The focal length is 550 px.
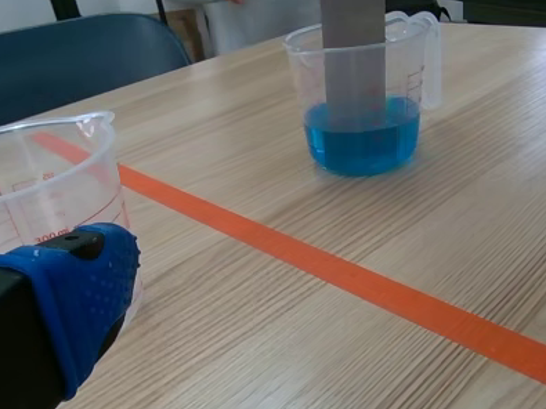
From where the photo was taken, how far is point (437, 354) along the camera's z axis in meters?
0.211

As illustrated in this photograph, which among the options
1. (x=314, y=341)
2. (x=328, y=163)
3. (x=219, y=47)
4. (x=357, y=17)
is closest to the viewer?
(x=314, y=341)

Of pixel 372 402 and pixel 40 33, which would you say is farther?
pixel 40 33

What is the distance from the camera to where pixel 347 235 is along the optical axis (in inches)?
11.96

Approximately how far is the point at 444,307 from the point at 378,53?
0.155 metres

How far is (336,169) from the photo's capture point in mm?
366

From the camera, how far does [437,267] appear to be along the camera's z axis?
26.4 centimetres

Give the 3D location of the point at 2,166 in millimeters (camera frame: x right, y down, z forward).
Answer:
(-127, -17, 263)

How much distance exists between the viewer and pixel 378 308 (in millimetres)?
243

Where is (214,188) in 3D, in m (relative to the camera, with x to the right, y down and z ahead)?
(-0.040, -0.010, 0.384)

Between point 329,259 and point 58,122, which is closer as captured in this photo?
point 58,122

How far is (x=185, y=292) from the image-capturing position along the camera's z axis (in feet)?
0.906

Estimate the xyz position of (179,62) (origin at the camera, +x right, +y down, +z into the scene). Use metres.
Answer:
(-0.122, -0.183, 0.737)

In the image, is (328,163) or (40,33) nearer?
(328,163)

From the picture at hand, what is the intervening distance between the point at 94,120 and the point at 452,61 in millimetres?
458

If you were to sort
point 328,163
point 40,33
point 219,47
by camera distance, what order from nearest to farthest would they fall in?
1. point 328,163
2. point 40,33
3. point 219,47

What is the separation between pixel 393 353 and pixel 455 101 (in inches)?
12.88

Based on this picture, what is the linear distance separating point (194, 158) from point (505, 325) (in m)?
0.286

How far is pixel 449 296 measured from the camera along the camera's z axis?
24.3 centimetres

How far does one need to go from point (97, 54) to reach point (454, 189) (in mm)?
543

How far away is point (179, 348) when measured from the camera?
0.781 feet

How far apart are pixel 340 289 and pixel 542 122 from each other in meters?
0.255

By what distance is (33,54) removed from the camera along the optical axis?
703 millimetres
